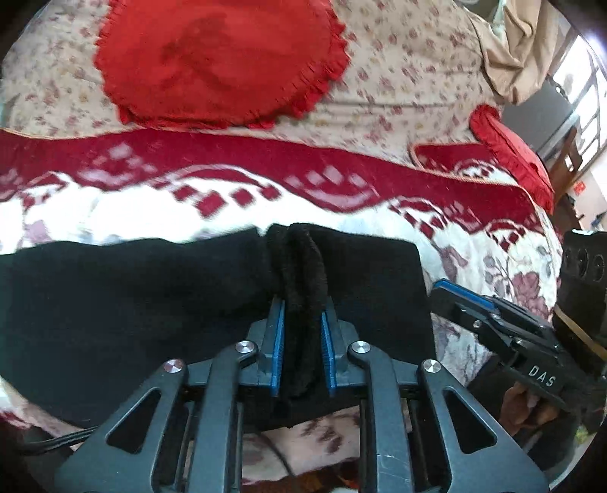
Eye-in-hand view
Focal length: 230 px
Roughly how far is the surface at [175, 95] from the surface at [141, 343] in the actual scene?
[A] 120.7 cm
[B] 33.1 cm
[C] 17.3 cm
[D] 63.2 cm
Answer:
[B] 33.1 cm
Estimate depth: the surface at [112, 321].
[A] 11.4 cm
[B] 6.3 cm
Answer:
[A] 11.4 cm
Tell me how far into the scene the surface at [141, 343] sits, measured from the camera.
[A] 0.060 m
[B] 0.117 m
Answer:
[B] 0.117 m
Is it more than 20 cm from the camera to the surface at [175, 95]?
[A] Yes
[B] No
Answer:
[A] Yes
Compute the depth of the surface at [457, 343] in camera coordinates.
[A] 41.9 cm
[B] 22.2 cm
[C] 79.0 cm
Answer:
[B] 22.2 cm
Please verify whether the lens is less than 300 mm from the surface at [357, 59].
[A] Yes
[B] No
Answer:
[B] No
